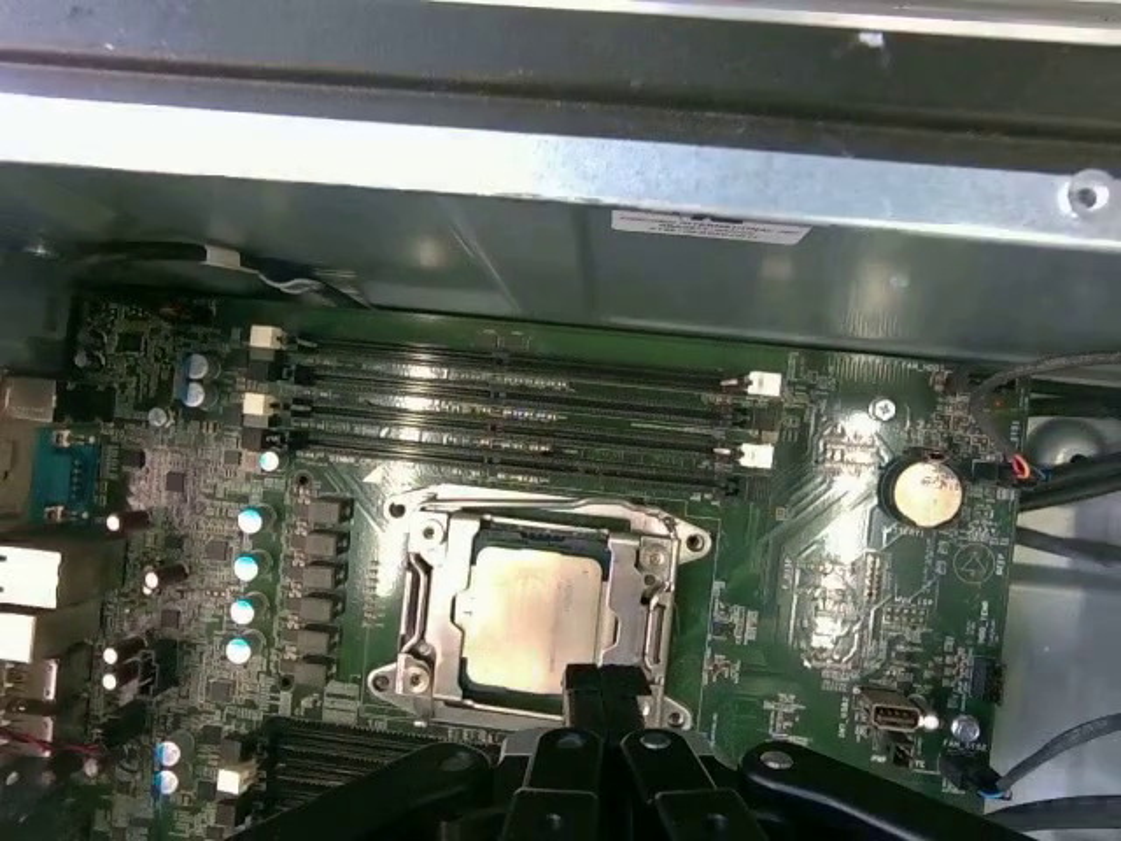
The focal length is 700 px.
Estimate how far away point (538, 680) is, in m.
0.213
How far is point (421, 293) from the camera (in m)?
0.201
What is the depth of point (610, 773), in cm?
11.3
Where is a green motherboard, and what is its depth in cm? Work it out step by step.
Position in the image: (838, 489)
Edges: (127, 567), (1003, 622)
Span in the image = √((1003 − 127)² + (622 − 567)²) = 878 px
Actual span ≈ 28.3 cm
Distance from the camera = focal length × actual span / span in the image = 700 × 28.3 / 878 = 22.6 cm
